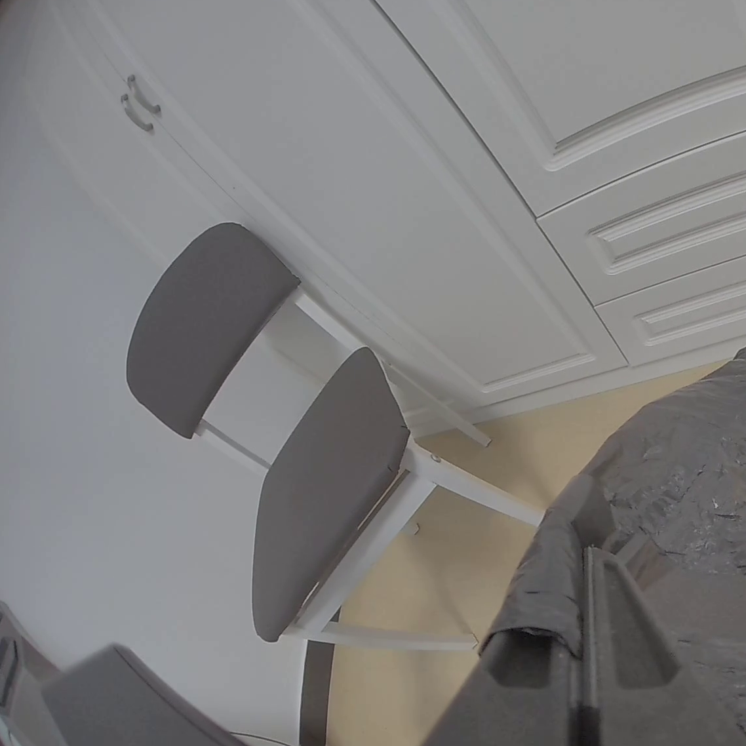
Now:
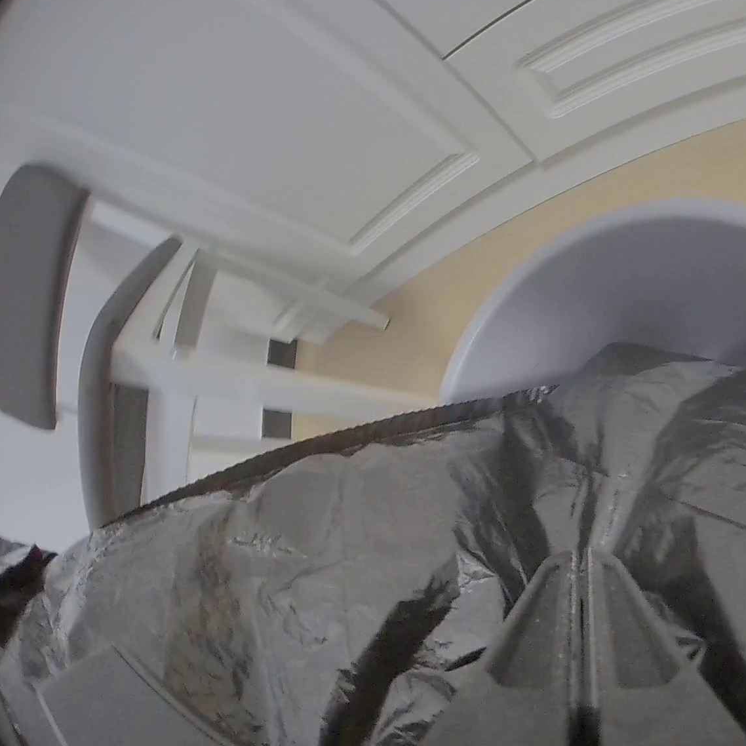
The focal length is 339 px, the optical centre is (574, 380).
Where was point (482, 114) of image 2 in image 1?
[606, 336]
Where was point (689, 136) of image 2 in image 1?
[729, 359]
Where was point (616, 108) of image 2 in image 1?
[686, 344]
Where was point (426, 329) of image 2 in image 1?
[524, 456]
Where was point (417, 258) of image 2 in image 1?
[526, 403]
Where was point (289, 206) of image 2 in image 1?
[455, 352]
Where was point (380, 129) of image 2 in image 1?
[541, 330]
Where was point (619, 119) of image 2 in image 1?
[687, 349]
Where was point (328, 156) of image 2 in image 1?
[500, 334]
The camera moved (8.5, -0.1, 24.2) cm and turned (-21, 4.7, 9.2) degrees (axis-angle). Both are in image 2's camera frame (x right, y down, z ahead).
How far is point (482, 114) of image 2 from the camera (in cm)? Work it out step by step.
In image 1: (606, 336)
Lens distortion: too large to triangulate
Estimated depth ≈ 32.4 cm
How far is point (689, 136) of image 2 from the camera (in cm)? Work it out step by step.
In image 1: (729, 359)
Lens distortion: too large to triangulate
Estimated depth ≈ 39.3 cm
